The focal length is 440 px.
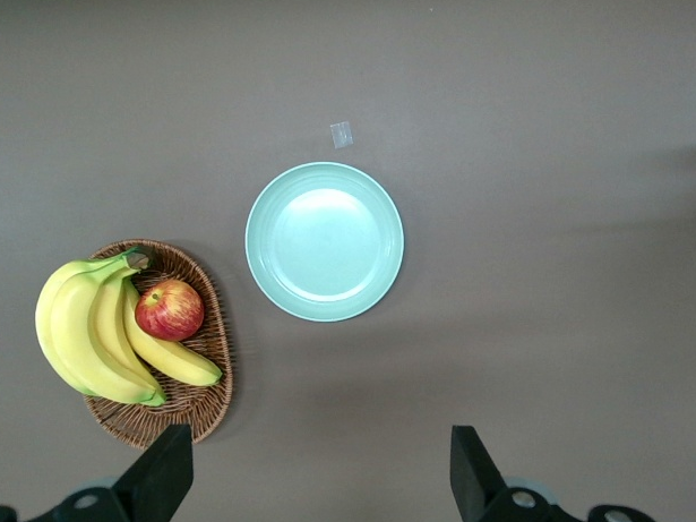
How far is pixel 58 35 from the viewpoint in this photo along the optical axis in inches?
22.56

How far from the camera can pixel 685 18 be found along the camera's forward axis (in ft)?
1.712

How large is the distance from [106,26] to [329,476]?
662mm

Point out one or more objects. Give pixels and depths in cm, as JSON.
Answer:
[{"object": "brown wicker basket", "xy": [212, 332], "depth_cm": 56.5}, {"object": "pale mint-green plate", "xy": [325, 241], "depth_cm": 56.3}]

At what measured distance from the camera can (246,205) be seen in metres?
0.573

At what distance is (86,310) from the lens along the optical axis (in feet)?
1.594

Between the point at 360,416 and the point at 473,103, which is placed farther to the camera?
the point at 360,416

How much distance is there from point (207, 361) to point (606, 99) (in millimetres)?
595

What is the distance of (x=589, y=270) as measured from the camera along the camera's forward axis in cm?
55.1

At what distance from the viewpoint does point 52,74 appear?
0.577 meters

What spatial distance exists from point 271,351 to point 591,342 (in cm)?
41.7

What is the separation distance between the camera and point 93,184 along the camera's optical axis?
0.584 metres

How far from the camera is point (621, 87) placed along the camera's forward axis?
1.748 feet

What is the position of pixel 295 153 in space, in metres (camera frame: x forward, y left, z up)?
(0.565, 0.066, 0.137)

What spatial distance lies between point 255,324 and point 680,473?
1.939 ft

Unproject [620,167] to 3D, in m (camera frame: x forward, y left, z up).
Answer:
(0.540, -0.339, 0.117)

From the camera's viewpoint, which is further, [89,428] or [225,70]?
[89,428]
